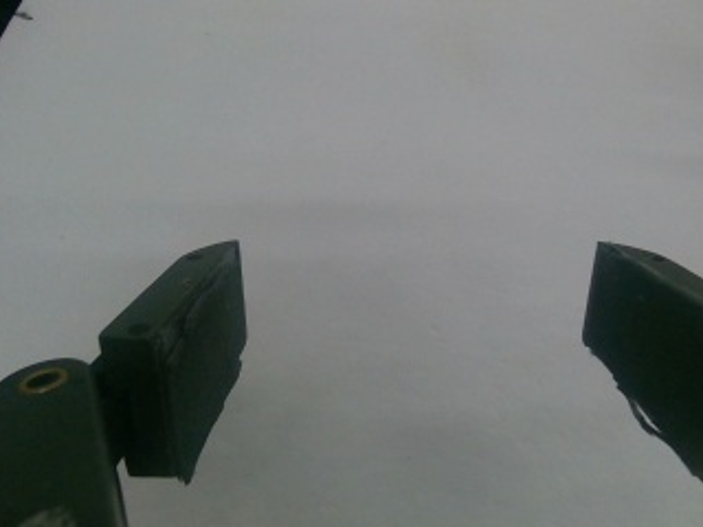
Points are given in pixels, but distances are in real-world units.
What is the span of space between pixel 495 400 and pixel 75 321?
0.389ft

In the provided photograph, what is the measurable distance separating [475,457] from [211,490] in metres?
0.066

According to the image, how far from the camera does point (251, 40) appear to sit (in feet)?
0.723

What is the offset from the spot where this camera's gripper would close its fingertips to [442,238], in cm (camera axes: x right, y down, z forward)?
(1.8, -1.1, 5.2)

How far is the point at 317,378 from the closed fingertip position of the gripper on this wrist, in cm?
4.2

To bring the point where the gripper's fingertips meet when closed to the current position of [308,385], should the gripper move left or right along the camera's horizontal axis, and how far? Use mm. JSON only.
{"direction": "left", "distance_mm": 25}

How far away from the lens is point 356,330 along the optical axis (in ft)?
0.460

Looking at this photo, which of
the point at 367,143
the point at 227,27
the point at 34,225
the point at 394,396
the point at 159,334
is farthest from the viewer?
the point at 227,27

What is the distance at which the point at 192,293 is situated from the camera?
7.7 cm

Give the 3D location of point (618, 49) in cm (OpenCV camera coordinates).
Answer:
(14.5, -11.7, 25.3)

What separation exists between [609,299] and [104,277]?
0.133 m

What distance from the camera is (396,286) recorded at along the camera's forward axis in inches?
5.91

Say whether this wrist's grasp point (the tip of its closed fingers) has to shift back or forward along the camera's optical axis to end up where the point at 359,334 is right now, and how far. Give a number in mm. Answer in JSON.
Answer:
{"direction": "forward", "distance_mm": 28}

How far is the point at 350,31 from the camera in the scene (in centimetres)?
23.3

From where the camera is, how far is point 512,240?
0.166 m

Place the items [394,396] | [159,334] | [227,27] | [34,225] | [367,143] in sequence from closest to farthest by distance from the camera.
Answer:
1. [159,334]
2. [394,396]
3. [34,225]
4. [367,143]
5. [227,27]

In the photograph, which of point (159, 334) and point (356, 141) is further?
point (356, 141)

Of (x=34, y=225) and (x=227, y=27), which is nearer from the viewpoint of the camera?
(x=34, y=225)

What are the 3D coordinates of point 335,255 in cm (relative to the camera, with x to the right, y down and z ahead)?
(-0.5, -0.2, 15.5)

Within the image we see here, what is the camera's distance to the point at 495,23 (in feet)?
0.833

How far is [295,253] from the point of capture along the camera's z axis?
0.505 feet

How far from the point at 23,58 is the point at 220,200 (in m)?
0.115

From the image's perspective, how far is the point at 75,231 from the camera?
0.496 ft

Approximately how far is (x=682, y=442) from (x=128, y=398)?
0.084 metres

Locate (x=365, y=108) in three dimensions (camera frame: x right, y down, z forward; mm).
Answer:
(6, -65, 200)

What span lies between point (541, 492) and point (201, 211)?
0.130m

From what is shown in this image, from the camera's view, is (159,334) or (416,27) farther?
(416,27)
